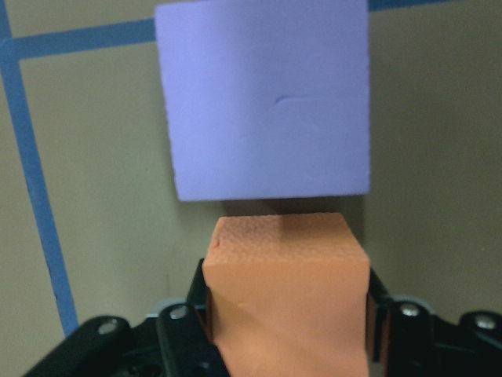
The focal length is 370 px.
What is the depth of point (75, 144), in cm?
17.8
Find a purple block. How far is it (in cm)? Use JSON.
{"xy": [265, 78], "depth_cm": 10.8}
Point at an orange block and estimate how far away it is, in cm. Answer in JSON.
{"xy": [286, 276], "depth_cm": 12.5}
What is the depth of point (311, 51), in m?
0.11
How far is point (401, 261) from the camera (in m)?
0.18
